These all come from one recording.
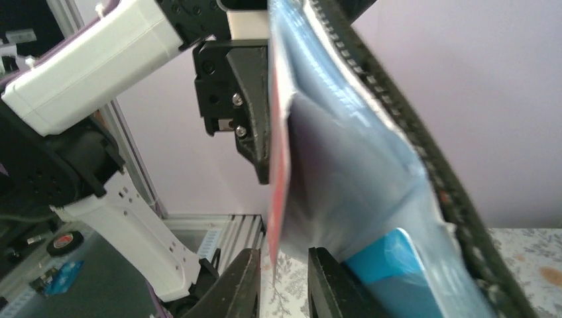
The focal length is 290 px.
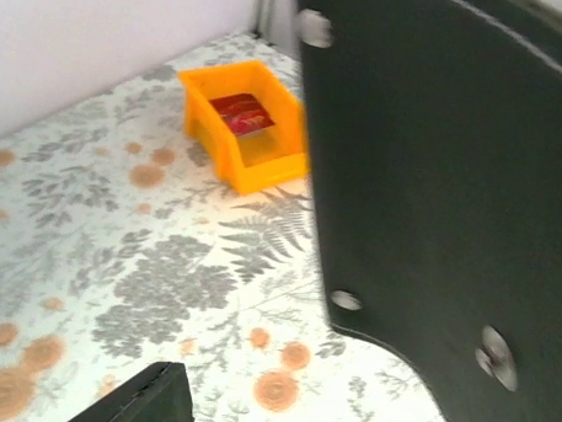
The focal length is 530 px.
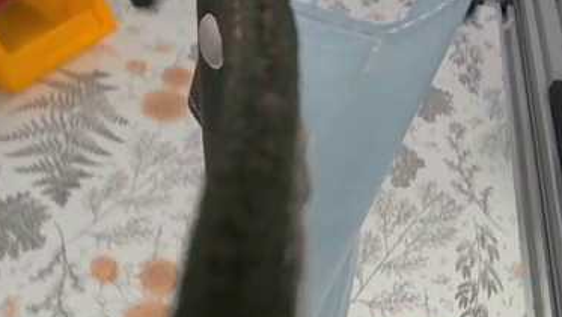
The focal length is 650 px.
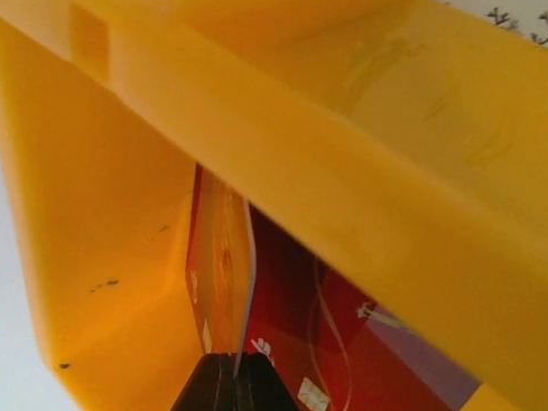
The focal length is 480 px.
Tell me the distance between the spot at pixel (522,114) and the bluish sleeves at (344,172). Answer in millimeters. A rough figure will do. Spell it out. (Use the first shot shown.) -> six hundred forty-eight millimetres
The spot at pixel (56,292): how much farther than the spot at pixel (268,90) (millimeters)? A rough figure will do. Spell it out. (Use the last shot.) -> sixty-nine millimetres
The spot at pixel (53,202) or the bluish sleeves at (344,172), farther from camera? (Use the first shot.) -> the spot at pixel (53,202)
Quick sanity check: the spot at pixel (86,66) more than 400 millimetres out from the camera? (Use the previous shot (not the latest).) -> yep
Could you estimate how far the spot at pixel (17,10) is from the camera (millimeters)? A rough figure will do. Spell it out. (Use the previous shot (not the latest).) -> six hundred ten millimetres
